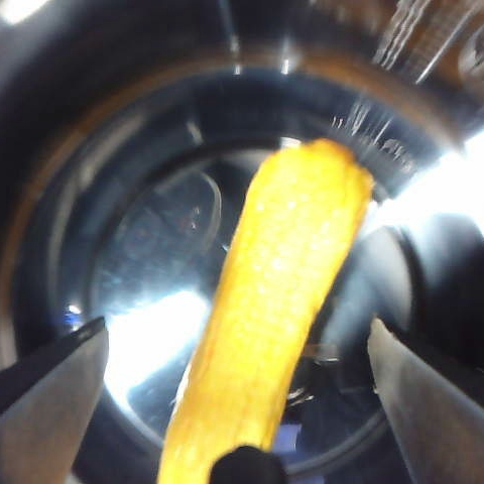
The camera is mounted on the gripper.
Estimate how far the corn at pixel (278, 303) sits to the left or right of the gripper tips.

1.1 centimeters to the right.

